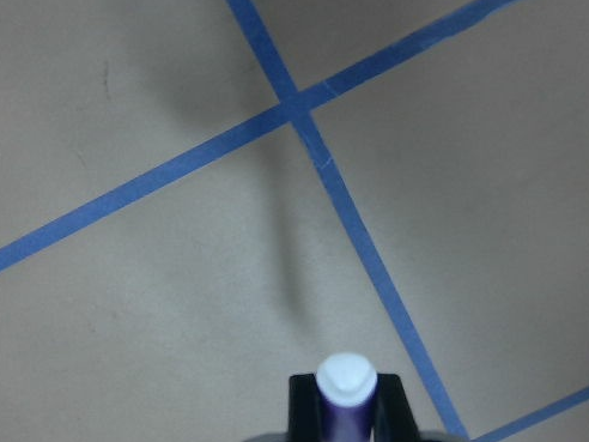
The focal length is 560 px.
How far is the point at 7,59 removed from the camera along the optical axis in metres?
0.250

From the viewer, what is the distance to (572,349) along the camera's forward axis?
0.337 meters

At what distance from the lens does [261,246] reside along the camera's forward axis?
0.295 metres

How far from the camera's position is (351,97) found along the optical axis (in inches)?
10.48

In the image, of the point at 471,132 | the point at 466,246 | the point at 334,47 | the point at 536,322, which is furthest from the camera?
the point at 536,322

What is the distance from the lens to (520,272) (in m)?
0.313

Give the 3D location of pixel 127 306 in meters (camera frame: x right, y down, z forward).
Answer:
(-0.090, 0.046, 0.304)

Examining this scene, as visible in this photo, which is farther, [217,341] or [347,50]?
[217,341]

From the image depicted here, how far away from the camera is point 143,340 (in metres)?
0.313

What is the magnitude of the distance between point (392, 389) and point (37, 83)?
208 millimetres

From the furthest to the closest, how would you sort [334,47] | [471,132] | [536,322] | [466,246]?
1. [536,322]
2. [466,246]
3. [471,132]
4. [334,47]

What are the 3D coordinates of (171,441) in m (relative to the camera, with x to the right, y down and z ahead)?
(-0.074, 0.133, 0.343)

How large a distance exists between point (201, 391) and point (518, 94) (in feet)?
0.779

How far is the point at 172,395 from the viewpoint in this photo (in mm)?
330

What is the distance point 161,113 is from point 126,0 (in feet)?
0.167

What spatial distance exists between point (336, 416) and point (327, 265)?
15.8cm

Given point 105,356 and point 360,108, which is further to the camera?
point 105,356

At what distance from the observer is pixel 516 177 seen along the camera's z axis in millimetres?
289

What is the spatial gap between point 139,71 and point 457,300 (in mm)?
208

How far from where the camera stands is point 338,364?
15.3 centimetres

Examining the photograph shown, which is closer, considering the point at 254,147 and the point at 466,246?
the point at 254,147

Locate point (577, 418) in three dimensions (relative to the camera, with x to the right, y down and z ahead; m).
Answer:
(0.183, 0.127, 0.359)

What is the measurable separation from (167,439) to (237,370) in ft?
0.212
